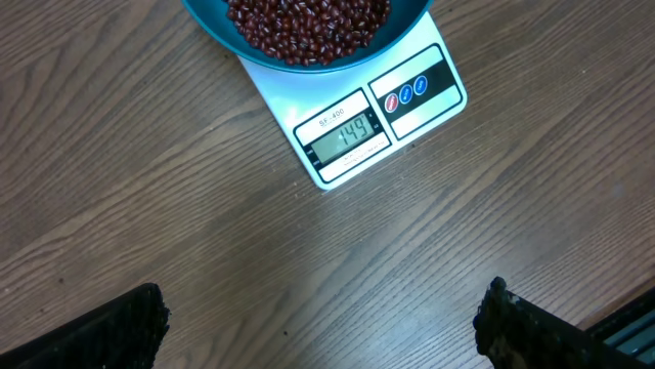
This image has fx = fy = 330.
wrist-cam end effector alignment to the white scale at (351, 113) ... 1.9 centimetres right / 0.3 centimetres up
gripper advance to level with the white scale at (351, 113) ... 20.7 centimetres
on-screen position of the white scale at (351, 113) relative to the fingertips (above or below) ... above
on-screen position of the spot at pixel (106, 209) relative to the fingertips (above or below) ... above
